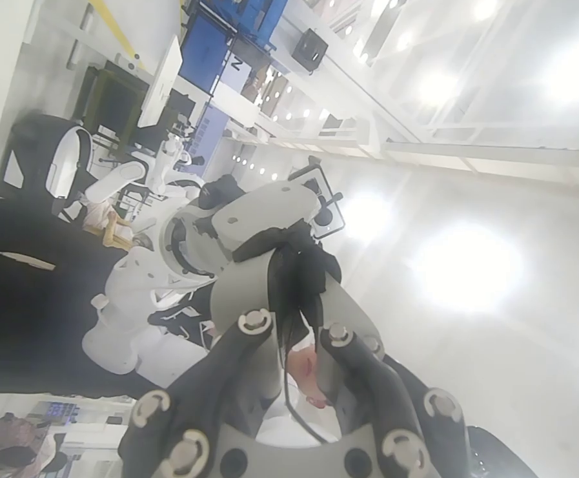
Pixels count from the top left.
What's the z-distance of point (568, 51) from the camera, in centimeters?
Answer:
397.4 cm.
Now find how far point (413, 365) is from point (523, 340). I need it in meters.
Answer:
1.848 m.
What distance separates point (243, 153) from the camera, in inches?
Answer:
300.9 in.
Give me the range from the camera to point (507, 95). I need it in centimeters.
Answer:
459.9 cm.
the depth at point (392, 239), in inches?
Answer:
237.4 in.
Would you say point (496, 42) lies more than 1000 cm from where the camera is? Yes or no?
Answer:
No.
